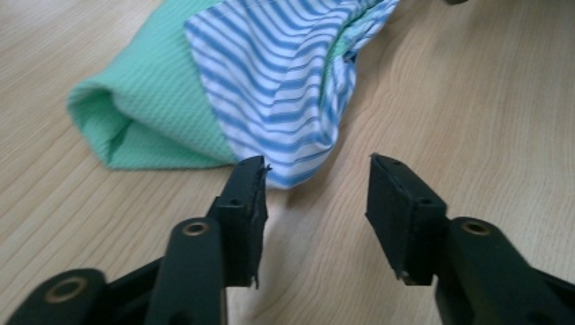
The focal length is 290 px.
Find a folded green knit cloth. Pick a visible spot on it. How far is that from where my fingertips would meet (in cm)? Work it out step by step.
Where the fingertips would meet: pixel (314, 179), depth: about 11.2 cm
Folded green knit cloth: pixel (147, 102), depth: about 12.8 cm
Forward = object depth - fingertip depth = 12.8 - 11.2 = 1.6 cm
Right of the fingertips: about -7.1 cm
Down from the fingertips: about -3.3 cm
Distance = sqrt(forward^2 + right^2 + down^2) = sqrt(1.6^2 + (-7.1)^2 + (-3.3)^2) = 8.0 cm
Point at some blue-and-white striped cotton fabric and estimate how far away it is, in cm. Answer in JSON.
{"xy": [271, 75], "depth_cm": 16.0}
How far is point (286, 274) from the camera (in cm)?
12.4
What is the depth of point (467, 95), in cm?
16.8
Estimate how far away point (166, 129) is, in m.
0.13
